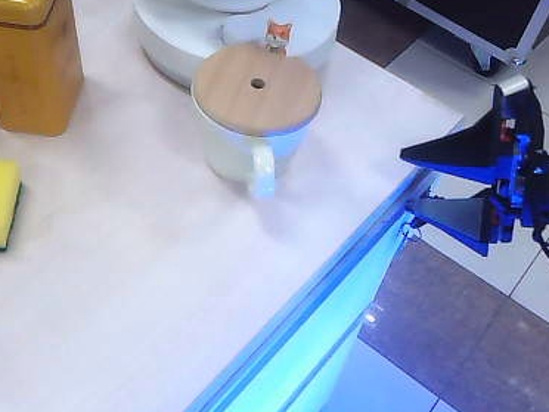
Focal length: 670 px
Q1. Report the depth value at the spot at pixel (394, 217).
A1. 62.6cm

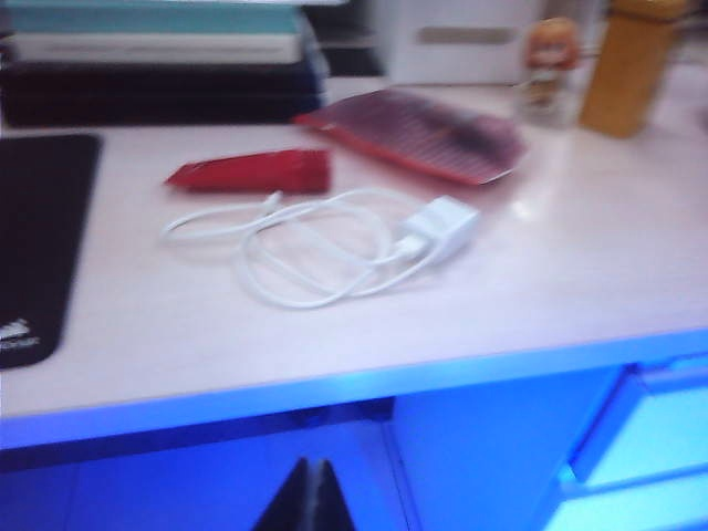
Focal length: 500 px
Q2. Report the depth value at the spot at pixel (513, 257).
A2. 35.2cm

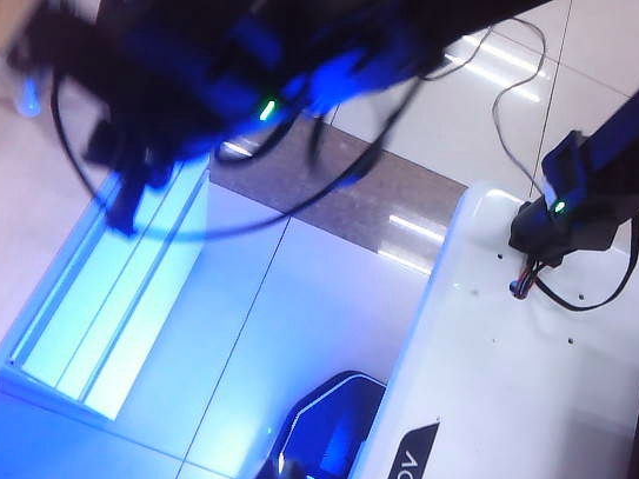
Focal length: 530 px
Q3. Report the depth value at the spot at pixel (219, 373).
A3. 116.3cm

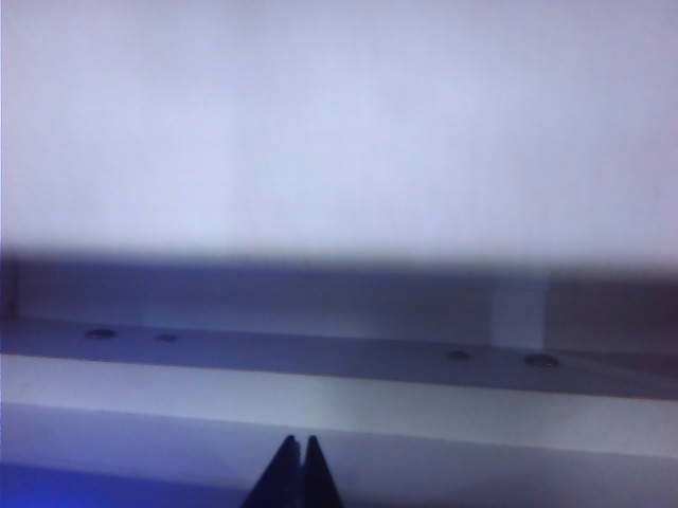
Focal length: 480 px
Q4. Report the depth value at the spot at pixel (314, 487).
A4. 8.1cm

